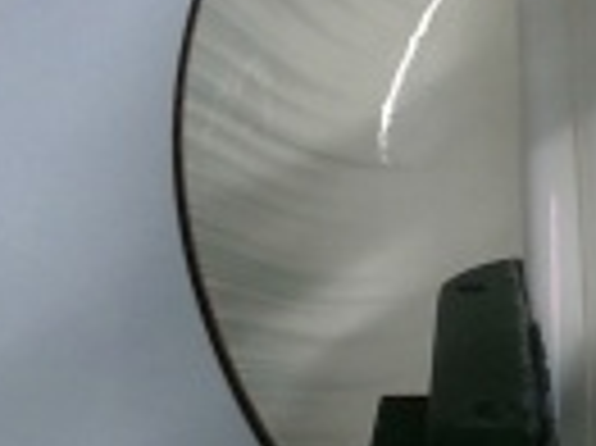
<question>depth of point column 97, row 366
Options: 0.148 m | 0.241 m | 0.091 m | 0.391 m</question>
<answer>0.148 m</answer>
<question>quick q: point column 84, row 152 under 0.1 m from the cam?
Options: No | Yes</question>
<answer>No</answer>
